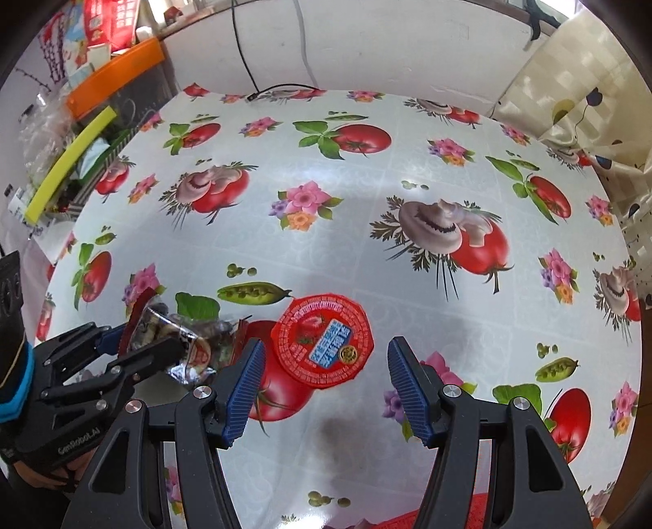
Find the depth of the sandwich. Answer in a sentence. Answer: I can't see the sandwich here.
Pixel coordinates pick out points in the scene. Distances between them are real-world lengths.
What is the direct line distance between the spot at pixel column 250, row 383 and the spot at pixel column 401, row 323? Answer in a sentence. Answer: The straight-line distance between the spot at pixel column 250, row 383 and the spot at pixel column 401, row 323 is 10.2 cm.
what is the distance from camera to the spot at pixel column 517, row 359 minus the distance to the spot at pixel column 172, row 416
Answer in a sentence. Answer: The spot at pixel column 517, row 359 sits deeper in the scene than the spot at pixel column 172, row 416, by 6.8 cm.
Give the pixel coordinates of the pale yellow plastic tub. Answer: I don't see the pale yellow plastic tub anywhere in the frame.
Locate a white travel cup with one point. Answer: I don't see any white travel cup in this image.
